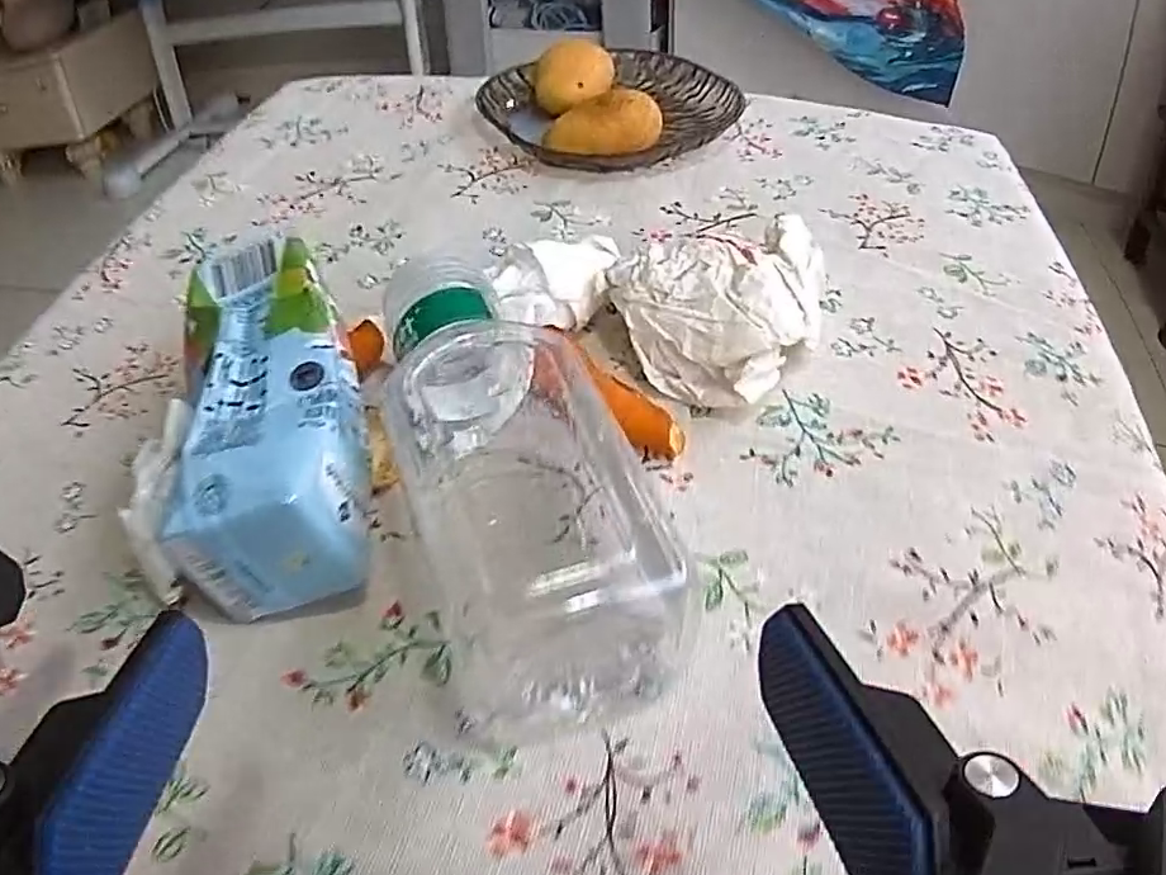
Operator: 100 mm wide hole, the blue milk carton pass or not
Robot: Yes
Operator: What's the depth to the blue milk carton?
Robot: 182 mm
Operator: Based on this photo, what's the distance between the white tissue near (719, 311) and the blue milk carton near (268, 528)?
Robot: 159 mm
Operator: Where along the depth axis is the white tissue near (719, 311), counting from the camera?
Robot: 250 mm
